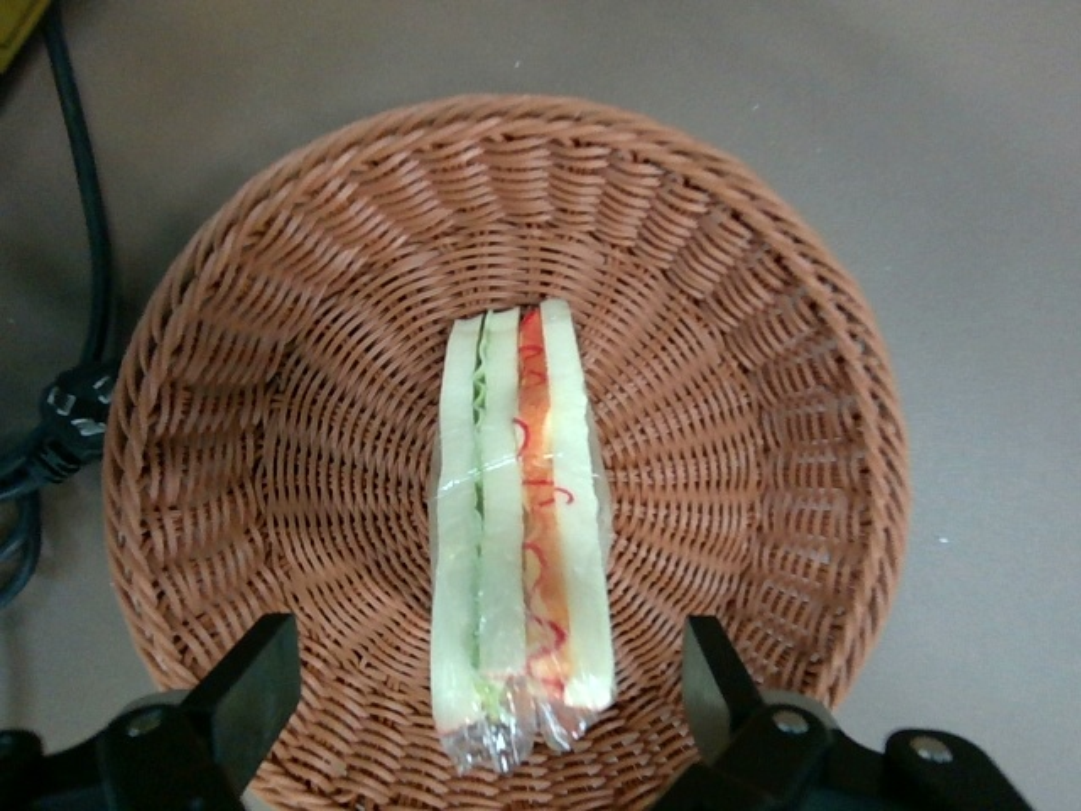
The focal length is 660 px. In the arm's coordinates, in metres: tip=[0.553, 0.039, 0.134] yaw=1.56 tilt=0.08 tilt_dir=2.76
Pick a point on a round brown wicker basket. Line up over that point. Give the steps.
Round brown wicker basket: at (760, 338)
Spot straight below the gripper: (498, 602)
Error right in the picture ≈ 0.102 m
Error up in the picture ≈ 0.072 m
Picture right, in the arm's axes = (cos(yaw), sin(yaw)) = (cos(1.56), sin(1.56)) = (0.011, 1.000)
Picture up, in the arm's axes = (-sin(yaw), cos(yaw)) = (-1.000, 0.011)
Move = error right × picture right + error up × picture up = 0.102 × (0.011, 1.000) + 0.072 × (-1.000, 0.011) = (-0.071, 0.103) m
New position = tip + move = (0.553, 0.039) + (-0.071, 0.103) = (0.482, 0.142) m
Distance to move = √((-0.071)² + 0.103²) = 0.125 m
Lined up before the move (within 0.02 m)? 0.125 ≥ 0.02, so no
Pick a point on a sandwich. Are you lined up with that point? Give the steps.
Sandwich: at (516, 541)
Spot straight below the gripper: (498, 602)
Error right in the picture ≈ 0.005 m
Error up in the picture ≈ 0.012 m
Picture right, in the arm's axes = (cos(yaw), sin(yaw)) = (cos(1.56), sin(1.56)) = (0.011, 1.000)
Picture up, in the arm's axes = (-sin(yaw), cos(yaw)) = (-1.000, 0.011)
Move = error right × picture right + error up × picture up = 0.005 × (0.011, 1.000) + 0.012 × (-1.000, 0.011) = (-0.012, 0.005) m
New position = tip + move = (0.553, 0.039) + (-0.012, 0.005) = (0.541, 0.044) m
Distance to move = √((-0.012)² + 0.005²) = 0.013 m
Lined up (within 0.02 m)? 0.013 < 0.02, so yes
